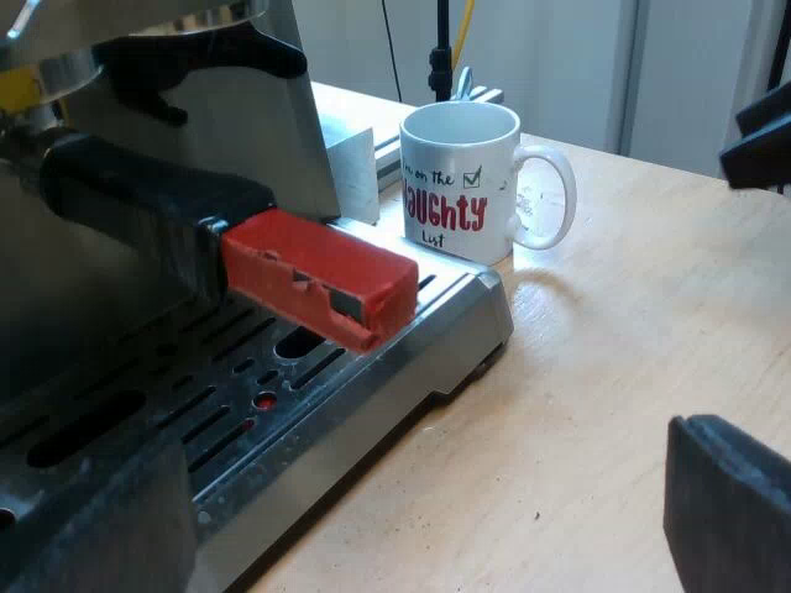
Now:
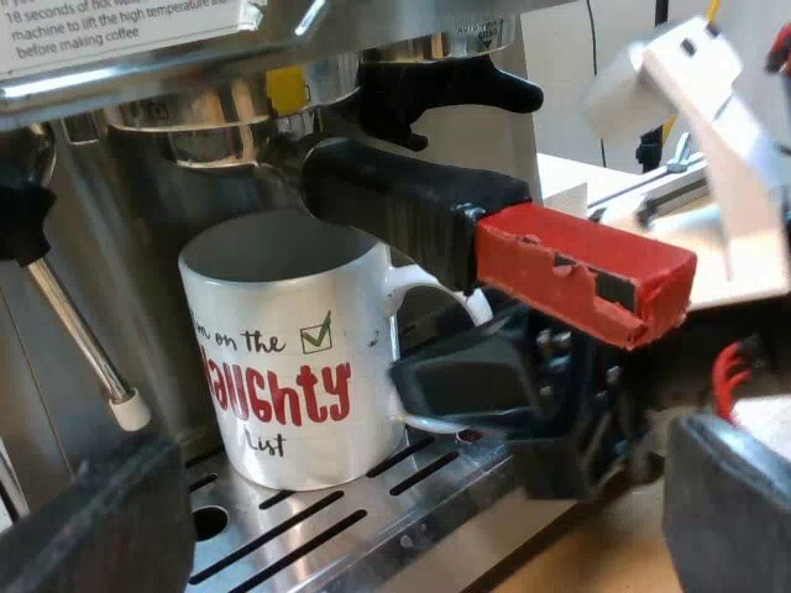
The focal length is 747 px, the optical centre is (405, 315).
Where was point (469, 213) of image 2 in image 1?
[211, 227]
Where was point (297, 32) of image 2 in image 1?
[11, 37]
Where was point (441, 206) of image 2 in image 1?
[184, 221]
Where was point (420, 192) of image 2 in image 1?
[164, 202]
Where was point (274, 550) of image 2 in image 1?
hidden
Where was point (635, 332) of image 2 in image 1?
[367, 341]
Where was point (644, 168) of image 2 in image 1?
[437, 96]
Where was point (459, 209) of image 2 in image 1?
[201, 224]
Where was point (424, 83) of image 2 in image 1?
[181, 51]
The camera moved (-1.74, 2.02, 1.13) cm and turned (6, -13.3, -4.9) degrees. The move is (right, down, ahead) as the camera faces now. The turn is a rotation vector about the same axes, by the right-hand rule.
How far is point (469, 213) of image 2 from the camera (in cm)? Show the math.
Same point in image 1: (211, 227)
Lens distortion: small
Corrected for the turn = (211, 227) rotated by (-6, 13.3, 4.9) degrees = (394, 299)
Shift in y = 299 - 213 = 86 px
Pixels from centre = 299 - 315 = -16 px
Depth = (focal length * move down - pixels from centre * move ahead) / shift = (747 * 2.02 - (-16) * 1.13) / 86 = (1508.94 - (-18.08)) / 86 = 1527.02 / 86 = 17.8 cm
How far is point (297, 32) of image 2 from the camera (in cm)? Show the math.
Same point in image 1: (11, 37)
Lens distortion: small
Corrected for the turn = (11, 37) rotated by (-6, 13.3, 4.9) degrees = (239, 120)
Shift in y = 120 - 32 = 88 px
Pixels from centre = 120 - 315 = -195 px
Depth = (focal length * move down - pixels from centre * move ahead) / shift = (747 * 2.02 - (-195) * 1.13) / 88 = (1508.94 - (-220.35)) / 88 = 1729.29 / 88 = 19.7 cm
